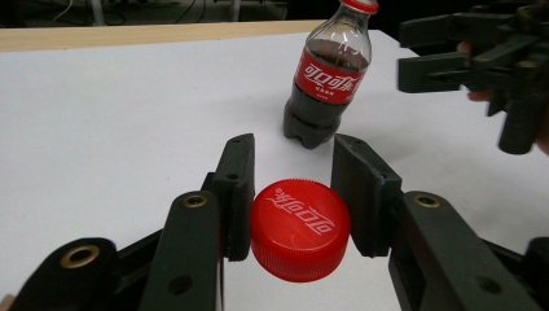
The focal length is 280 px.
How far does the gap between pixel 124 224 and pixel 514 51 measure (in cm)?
28.6

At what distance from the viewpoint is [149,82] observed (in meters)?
0.325

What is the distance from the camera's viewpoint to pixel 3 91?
266 millimetres

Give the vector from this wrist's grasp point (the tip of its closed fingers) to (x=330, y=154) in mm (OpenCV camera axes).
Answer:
(52, -3, 199)

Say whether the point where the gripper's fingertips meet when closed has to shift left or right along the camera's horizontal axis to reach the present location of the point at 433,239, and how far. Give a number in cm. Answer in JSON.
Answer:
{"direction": "right", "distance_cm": 2.3}

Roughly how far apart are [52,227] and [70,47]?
0.268 metres

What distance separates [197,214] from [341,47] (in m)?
0.209

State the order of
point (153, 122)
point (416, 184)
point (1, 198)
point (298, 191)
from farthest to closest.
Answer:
1. point (416, 184)
2. point (153, 122)
3. point (1, 198)
4. point (298, 191)

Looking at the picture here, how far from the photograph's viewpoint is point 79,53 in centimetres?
33.2

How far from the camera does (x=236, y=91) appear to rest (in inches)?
13.83

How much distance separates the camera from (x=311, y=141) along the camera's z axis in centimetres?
29.7

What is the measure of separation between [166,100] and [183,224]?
27.8 cm

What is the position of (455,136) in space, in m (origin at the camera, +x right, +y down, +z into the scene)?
(0.255, -0.027, 0.395)

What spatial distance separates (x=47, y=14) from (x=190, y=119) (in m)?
1.753

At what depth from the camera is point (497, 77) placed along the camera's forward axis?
17.0 centimetres

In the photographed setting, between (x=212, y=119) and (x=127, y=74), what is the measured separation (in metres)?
0.120

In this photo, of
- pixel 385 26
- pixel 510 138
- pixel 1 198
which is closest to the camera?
pixel 1 198

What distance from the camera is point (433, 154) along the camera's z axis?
35.3 centimetres

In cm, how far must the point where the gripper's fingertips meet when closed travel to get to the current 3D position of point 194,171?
16.5

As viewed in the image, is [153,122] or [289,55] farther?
[289,55]

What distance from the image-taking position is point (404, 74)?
0.189m

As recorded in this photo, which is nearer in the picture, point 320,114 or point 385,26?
point 320,114

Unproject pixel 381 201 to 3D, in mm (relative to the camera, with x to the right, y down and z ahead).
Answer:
(30, 13, 78)

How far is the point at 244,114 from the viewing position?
324 millimetres

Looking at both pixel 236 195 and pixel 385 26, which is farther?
pixel 385 26

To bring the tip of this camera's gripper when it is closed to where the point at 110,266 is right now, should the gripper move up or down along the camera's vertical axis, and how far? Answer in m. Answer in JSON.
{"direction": "down", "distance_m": 0.021}

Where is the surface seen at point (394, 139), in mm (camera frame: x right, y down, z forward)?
(152, -21, 357)
